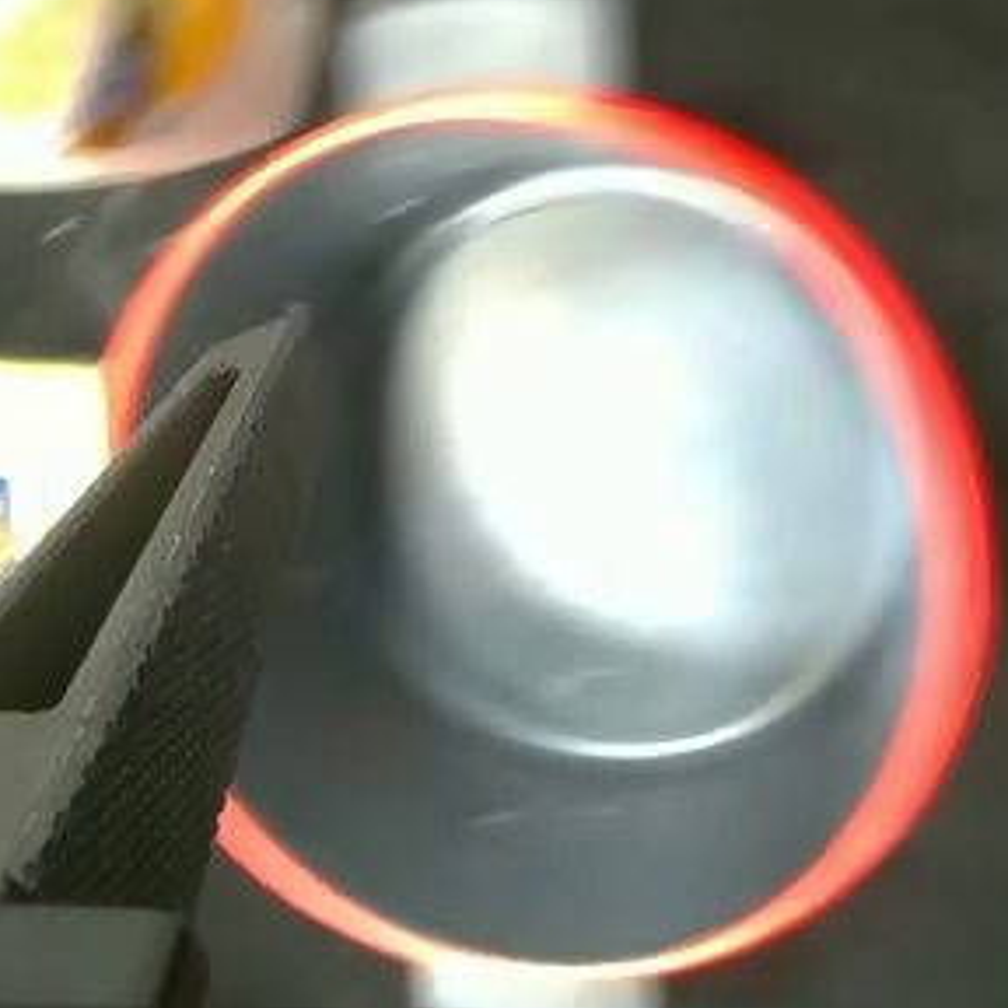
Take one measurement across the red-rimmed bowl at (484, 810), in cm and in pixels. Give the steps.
Real span ≈ 14.2 cm
Edge pixels: (455, 95), (684, 968)
Apparent span = sqrt((684 - 455)^2 + (968 - 95)^2) = 903 px
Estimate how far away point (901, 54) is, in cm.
21.5
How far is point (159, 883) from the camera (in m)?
0.083
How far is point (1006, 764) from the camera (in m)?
0.231
